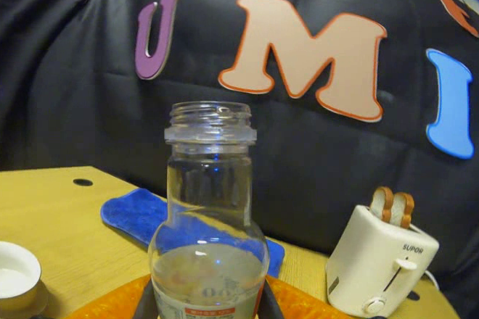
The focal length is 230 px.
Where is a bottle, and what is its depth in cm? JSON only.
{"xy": [209, 252], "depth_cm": 9.7}
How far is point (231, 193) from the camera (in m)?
0.10
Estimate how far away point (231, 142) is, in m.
0.09
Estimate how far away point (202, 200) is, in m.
0.10
